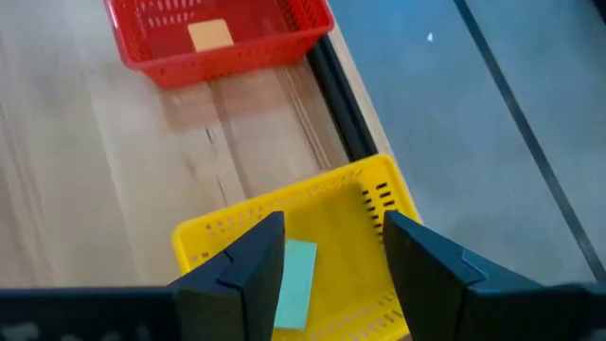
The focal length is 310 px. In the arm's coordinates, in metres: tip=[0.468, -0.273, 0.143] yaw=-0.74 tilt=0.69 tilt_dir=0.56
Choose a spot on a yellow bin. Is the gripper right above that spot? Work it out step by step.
Yellow bin: pixel (333, 205)
Going straight down, the gripper lands at: (281, 248)
Gap right in the picture ≈ 0.043 m
Gap up in the picture ≈ 0.036 m
Picture right, in the arm's axes = (cos(yaw), sin(yaw)) = (cos(-0.74), sin(-0.74)) = (0.738, -0.674)
Picture up, in the arm's axes = (-sin(yaw), cos(yaw)) = (0.674, 0.738)
Move = gap right * picture right + gap up * picture up = 0.043 * (0.738, -0.674) + 0.036 * (0.674, 0.738) = (0.056, -0.002) m
Goal = tip + move = (0.468, -0.273) + (0.056, -0.002) = (0.524, -0.275) m
Distance to move = sqrt(0.056^2 + (-0.002)^2) = 0.056 m
Lined up (within 0.02 m)? 0.056 >= 0.02, so no
